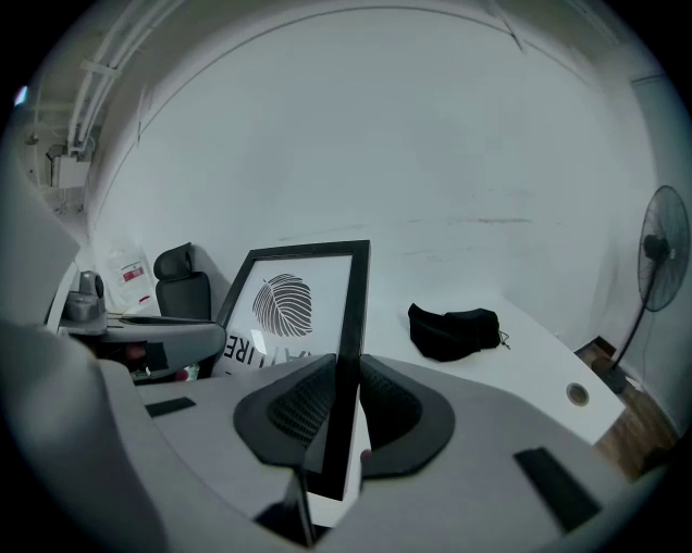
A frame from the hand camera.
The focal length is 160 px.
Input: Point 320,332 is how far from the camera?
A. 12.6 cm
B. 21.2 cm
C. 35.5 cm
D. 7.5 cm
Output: A
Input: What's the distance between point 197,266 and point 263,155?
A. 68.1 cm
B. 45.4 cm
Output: A
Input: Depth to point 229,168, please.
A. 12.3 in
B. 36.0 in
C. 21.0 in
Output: C
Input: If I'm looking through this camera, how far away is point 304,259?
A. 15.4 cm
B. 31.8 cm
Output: A
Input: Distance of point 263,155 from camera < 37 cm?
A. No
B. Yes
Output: A
